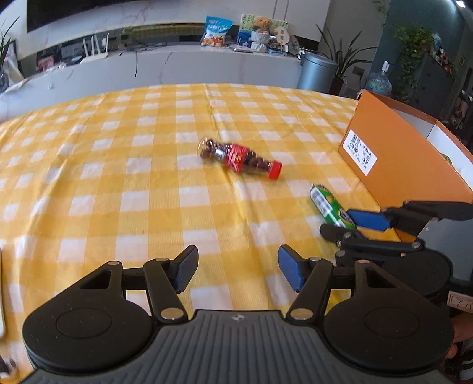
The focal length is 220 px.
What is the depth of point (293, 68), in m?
1.396
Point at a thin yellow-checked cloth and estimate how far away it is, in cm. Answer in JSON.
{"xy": [104, 177], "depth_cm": 22.2}
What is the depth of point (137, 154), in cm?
25.6
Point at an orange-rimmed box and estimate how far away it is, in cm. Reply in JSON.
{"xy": [393, 146], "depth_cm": 21.9}
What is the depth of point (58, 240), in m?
0.159
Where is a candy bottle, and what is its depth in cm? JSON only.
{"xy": [239, 157], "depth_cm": 23.7}
